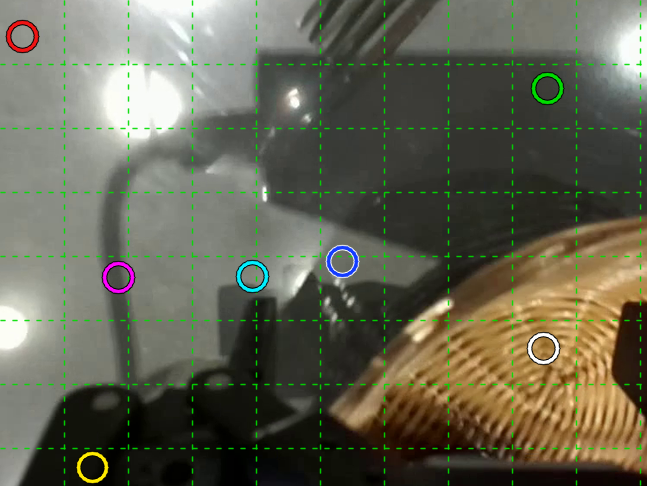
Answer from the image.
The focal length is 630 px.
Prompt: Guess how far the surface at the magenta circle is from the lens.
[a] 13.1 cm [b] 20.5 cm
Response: [b] 20.5 cm

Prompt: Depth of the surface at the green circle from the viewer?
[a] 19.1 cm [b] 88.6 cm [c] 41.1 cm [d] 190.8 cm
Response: [a] 19.1 cm

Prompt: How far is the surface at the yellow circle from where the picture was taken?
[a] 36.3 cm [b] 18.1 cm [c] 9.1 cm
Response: [c] 9.1 cm

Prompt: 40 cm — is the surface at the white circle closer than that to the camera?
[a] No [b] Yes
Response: [b] Yes

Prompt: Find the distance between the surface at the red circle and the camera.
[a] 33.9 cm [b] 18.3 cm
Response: [b] 18.3 cm

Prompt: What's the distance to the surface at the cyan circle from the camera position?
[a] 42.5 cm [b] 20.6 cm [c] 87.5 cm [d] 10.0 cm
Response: [b] 20.6 cm

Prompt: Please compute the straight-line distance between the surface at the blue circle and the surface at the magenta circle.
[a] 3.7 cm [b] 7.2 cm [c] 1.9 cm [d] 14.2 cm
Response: [b] 7.2 cm

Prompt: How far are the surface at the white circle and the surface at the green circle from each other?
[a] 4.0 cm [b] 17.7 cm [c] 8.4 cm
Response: [c] 8.4 cm

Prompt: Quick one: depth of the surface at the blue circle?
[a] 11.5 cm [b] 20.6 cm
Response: [b] 20.6 cm

